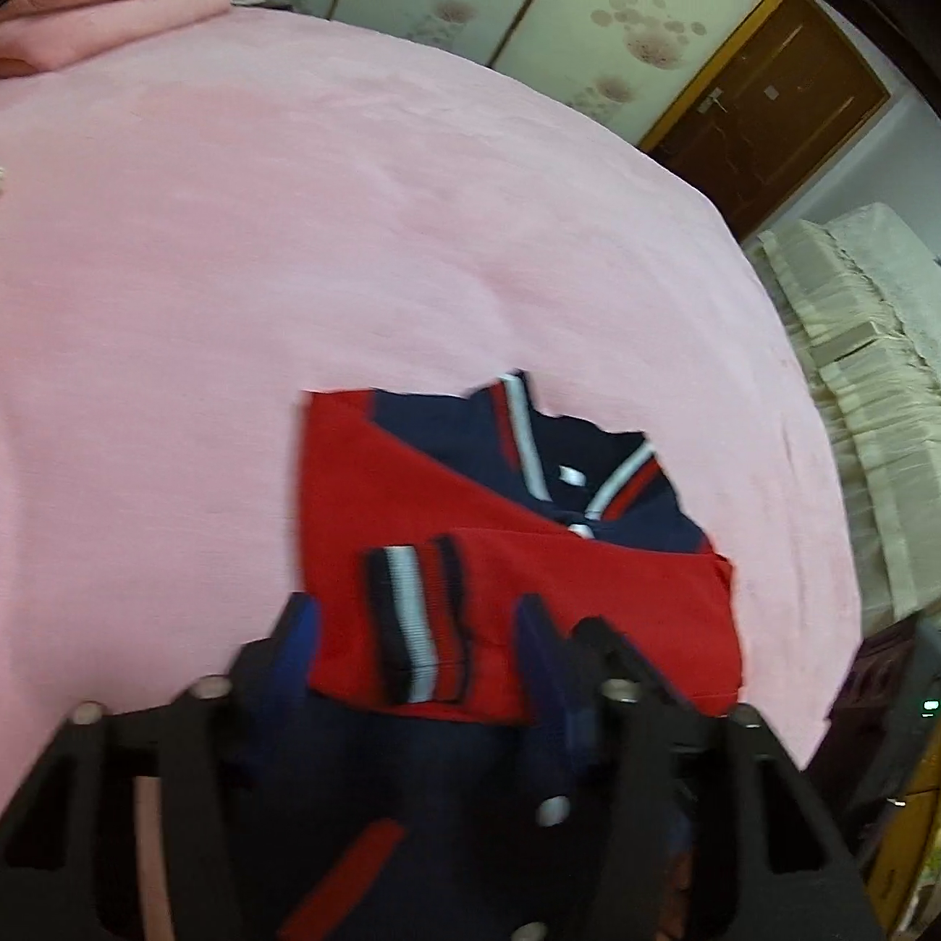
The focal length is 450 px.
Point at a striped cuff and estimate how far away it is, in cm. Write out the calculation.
Position in the image: (412, 583)
Edges: (375, 628), (461, 618)
Apparent size = √((461 − 375)² + (628 − 618)²) = 87 px
Real size ≈ 3.7 cm
Depth = focal length × real size / apparent size = 450 × 3.7 / 87 = 19.1 cm
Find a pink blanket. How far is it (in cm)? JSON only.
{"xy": [242, 211], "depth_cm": 25.1}
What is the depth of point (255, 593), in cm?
17.2
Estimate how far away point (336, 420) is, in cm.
21.3
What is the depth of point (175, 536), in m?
0.17
